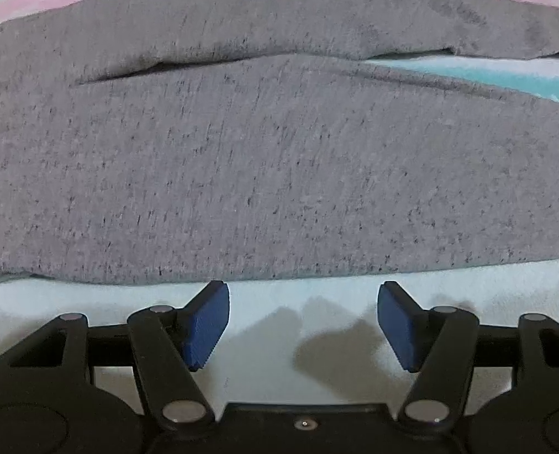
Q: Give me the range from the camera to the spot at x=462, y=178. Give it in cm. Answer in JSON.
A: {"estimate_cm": 29.6}
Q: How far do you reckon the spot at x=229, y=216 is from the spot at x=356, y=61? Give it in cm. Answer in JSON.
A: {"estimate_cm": 21.5}
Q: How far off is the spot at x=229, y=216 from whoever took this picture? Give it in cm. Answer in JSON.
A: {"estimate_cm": 27.3}
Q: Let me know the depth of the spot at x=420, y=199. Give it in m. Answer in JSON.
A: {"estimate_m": 0.284}
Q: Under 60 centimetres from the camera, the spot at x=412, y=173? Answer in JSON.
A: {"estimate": true}
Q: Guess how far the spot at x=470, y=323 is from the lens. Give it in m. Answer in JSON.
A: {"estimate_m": 0.096}
